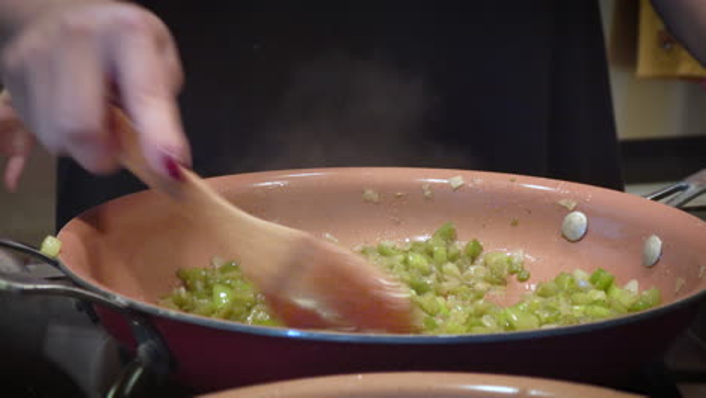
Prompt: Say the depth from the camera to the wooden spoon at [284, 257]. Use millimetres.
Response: 540

